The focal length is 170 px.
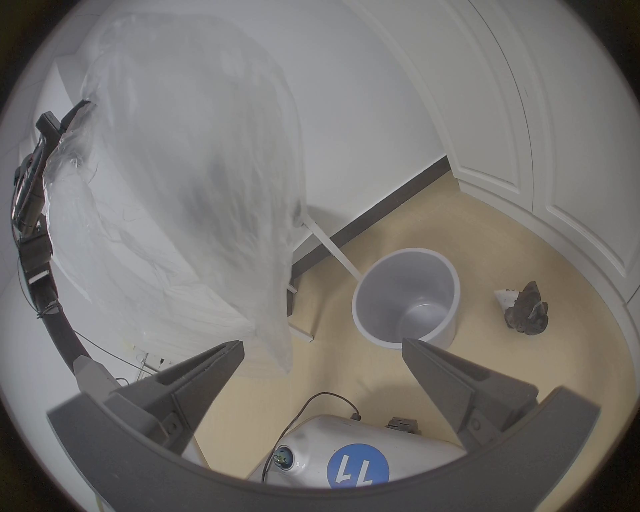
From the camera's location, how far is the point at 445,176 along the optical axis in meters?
0.771

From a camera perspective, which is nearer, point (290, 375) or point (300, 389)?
point (300, 389)

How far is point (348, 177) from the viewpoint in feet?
2.621

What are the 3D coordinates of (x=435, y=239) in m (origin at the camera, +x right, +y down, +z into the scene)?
(0.465, -0.071, 0.609)

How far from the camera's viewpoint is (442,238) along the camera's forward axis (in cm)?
58.9

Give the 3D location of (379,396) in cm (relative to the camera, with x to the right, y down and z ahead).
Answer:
(17.2, 39.8, 39.1)

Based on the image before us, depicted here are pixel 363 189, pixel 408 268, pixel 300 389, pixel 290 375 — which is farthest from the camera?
pixel 363 189

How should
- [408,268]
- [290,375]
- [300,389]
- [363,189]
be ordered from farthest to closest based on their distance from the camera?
[363,189] > [290,375] > [300,389] > [408,268]

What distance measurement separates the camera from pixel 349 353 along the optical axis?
552 millimetres

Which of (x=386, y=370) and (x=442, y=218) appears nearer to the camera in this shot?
(x=386, y=370)

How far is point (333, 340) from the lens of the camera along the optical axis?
2.078ft

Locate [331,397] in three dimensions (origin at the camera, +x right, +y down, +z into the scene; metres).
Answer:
(0.040, 0.467, 0.476)

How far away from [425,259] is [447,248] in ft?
1.010

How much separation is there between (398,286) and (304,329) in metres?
0.505

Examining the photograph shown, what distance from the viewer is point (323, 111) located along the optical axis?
2.011 ft

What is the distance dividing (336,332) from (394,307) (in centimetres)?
28.0

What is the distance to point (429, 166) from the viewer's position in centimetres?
76.8

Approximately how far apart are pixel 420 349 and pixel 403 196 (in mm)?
970

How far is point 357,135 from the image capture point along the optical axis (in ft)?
2.242

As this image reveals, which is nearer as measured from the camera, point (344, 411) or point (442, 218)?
point (344, 411)

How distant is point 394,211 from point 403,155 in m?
0.302

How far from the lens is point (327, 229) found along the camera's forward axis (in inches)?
37.52

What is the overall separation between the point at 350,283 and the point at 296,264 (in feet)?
1.354
